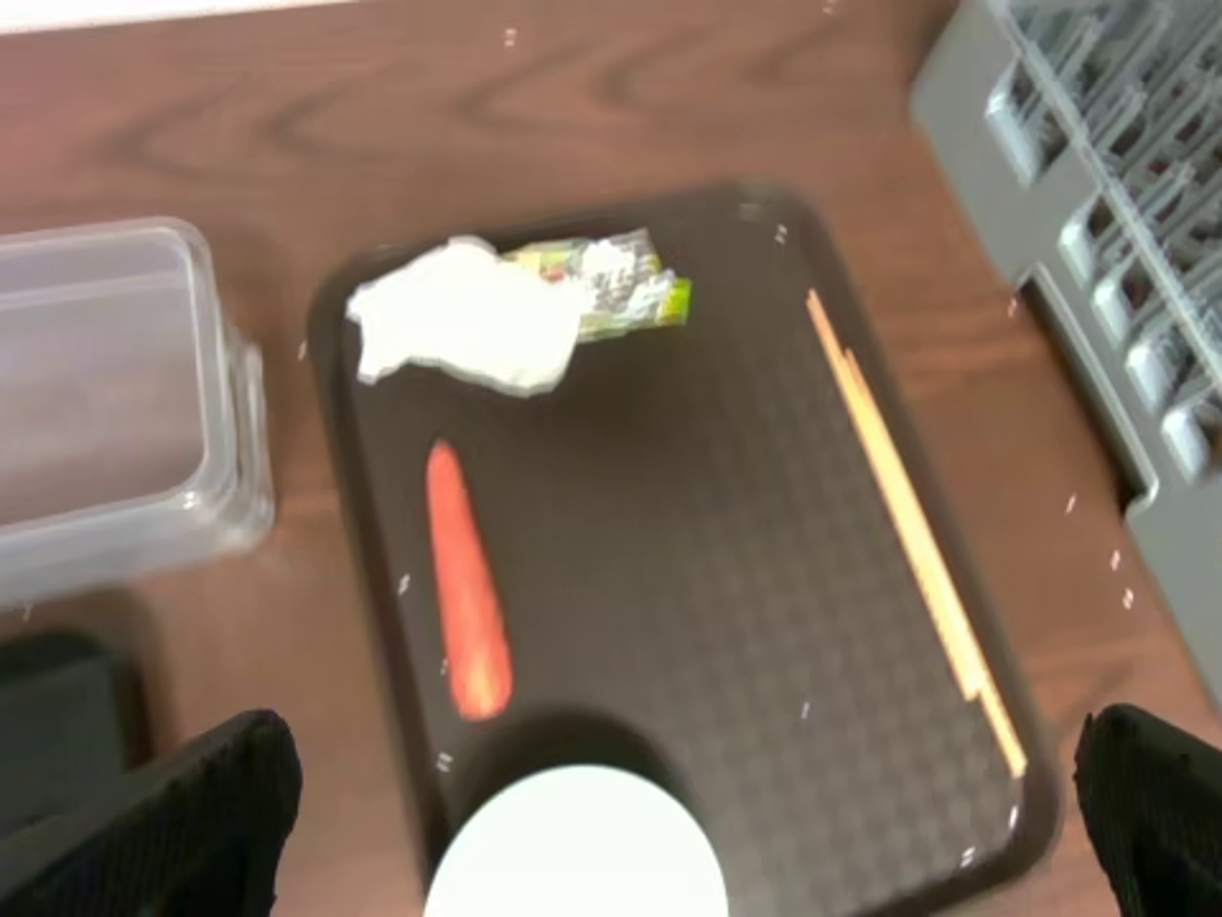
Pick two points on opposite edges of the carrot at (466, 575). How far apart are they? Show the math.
Physical span: about 13.4 cm
Edges: (449, 448), (486, 718)
Span in the image = sqrt((486 - 449)^2 + (718 - 448)^2) = 273 px
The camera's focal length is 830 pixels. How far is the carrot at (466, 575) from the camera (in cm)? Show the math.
Distance from the camera = focal length * physical span / span in the image = 830 * 13.4 / 273 = 40.7 cm
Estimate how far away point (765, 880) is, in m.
0.382
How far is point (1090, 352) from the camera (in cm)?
46.5
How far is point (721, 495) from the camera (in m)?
0.443
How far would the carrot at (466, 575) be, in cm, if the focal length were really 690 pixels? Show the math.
Distance from the camera = focal length * physical span / span in the image = 690 * 13.4 / 273 = 33.9 cm
